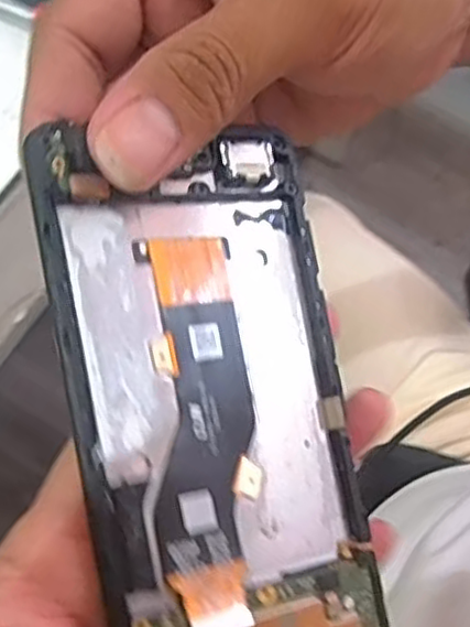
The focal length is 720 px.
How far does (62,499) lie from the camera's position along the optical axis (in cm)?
16.1

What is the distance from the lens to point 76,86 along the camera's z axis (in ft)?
0.607

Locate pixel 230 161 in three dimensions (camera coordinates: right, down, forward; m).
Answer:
(-0.002, -0.037, 0.195)

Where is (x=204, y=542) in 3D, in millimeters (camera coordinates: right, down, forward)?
(-7, 55, 164)

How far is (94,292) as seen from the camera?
170 millimetres

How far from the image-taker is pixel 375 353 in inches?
20.82

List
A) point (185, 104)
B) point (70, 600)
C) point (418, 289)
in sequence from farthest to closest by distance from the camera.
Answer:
point (418, 289) → point (185, 104) → point (70, 600)

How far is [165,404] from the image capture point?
0.559 ft

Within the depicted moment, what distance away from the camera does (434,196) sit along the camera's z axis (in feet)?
4.395

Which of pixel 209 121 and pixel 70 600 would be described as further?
pixel 209 121

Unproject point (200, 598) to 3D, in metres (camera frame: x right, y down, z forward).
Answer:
(-0.008, 0.067, 0.159)

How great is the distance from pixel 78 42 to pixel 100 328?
0.071 meters

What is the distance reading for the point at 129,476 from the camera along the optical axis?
0.161 meters

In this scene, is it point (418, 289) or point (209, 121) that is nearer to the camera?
point (209, 121)

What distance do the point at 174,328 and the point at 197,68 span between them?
5.8 centimetres

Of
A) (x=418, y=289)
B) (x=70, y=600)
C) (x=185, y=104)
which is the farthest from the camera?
(x=418, y=289)

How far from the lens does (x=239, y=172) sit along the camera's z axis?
0.195 metres

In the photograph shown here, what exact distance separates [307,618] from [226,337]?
7.3cm

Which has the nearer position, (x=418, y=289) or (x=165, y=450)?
(x=165, y=450)

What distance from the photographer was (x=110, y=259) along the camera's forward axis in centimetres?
17.4

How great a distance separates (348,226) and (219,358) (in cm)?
46.5

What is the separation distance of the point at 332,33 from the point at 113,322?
0.084m

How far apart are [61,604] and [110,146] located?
4.04 inches
